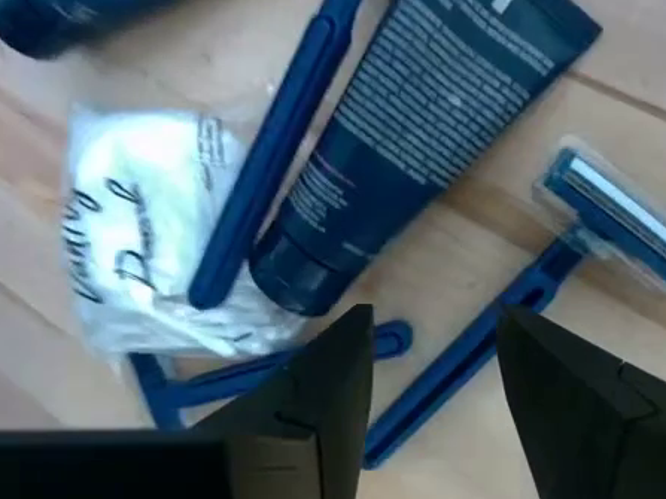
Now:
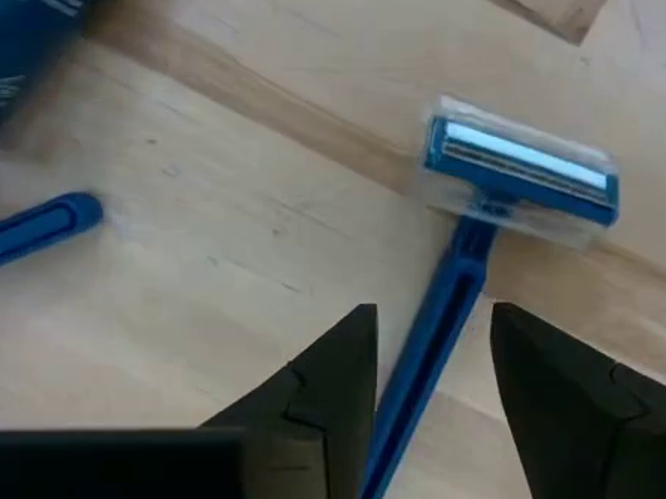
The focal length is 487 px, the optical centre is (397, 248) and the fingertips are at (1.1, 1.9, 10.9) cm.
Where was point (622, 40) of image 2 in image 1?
out of view
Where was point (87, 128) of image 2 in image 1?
[413, 270]
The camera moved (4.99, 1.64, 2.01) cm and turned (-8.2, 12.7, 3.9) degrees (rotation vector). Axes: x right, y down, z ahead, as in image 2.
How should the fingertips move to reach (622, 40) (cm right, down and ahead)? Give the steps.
Match in image 1: out of view, so can't triangulate
Depth ≈ 9.4 cm
Right of the camera = (x - centre x) × depth / focal length = (622 - 397) × 9.4 / 487 = 4.3 cm
Down from the camera = (y - centre y) × depth / focal length = (40 - 248) × 9.4 / 487 = -4.0 cm
Offset = (right, down, depth) - fingertips = (4.3, -4.0, 9.4) - (1.1, 1.9, 10.9) = (3.2, -5.9, -1.5) cm
Between the fingers? no
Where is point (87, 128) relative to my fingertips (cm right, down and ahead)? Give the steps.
Match in image 1: (413, 270)
Lens distortion: small
With the camera's turn undone = (413, 270) rotated by (8.2, -12.7, -3.9) degrees = (303, 202)
Shift in x = 303 - 87 = 216 px
Pixels from centre = 303 - 397 = -94 px
Depth = (focal length × move right - pixels from centre × move ahead) / shift = (487 × 4.99 - (-94) × 2.01) / 216 = (2430.13 - (-188.94)) / 216 = 2619.07 / 216 = 12.1 cm
Right of the camera = (x - centre x) × depth / focal length = (87 - 397) × 12.1 / 487 = -7.7 cm
Down from the camera = (y - centre y) × depth / focal length = (128 - 248) × 12.1 / 487 = -3.0 cm
Offset = (right, down, depth) - fingertips = (-7.7, -3.0, 12.1) - (1.1, 1.9, 10.9) = (-8.8, -4.9, 1.2) cm
Between the fingers? no
